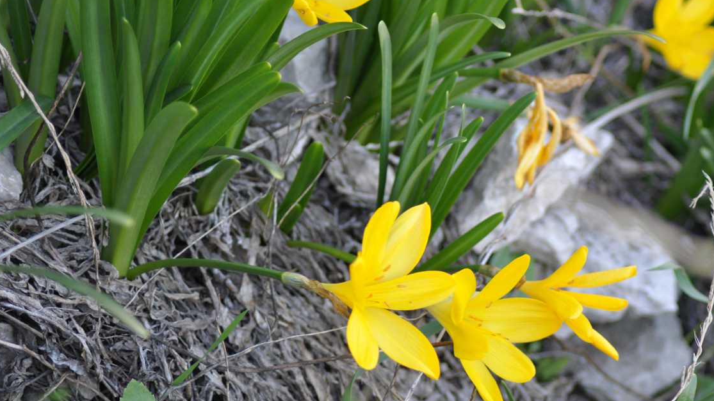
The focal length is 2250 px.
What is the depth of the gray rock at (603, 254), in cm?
101.9
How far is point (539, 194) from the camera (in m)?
0.991
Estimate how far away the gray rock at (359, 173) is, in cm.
96.2
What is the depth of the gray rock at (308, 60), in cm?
94.8
